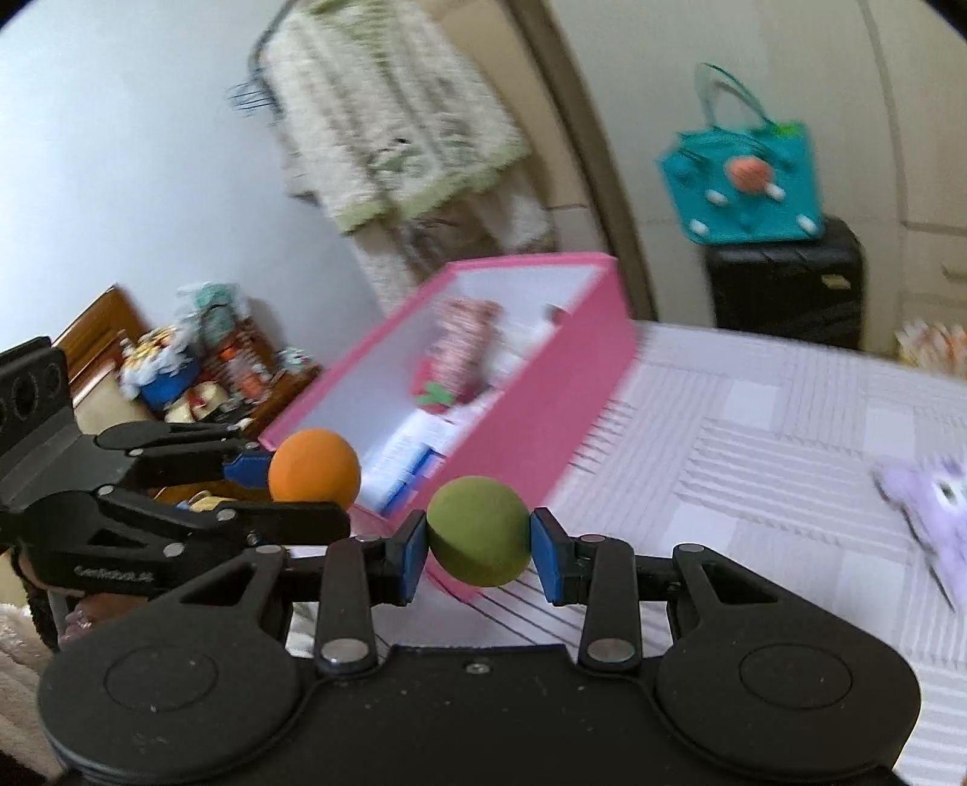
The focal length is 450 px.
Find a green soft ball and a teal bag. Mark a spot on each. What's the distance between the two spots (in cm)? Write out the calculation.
Green soft ball: at (478, 522), depth ≈ 14.3 cm
Teal bag: at (737, 184), depth ≈ 60.7 cm
Gap across the image ≈ 62.7 cm
Depth gap = 60.7 - 14.3 = 46.4 cm
Distance = √(gap across the image² + depth gap²) = √(62.7² + 46.4²) = 78.0 cm
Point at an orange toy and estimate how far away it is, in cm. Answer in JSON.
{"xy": [313, 468], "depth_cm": 16.3}
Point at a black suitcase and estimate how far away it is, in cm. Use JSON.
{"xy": [790, 290], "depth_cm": 67.0}
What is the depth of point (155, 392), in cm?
97.4
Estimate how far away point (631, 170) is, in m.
0.882
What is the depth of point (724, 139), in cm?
58.0
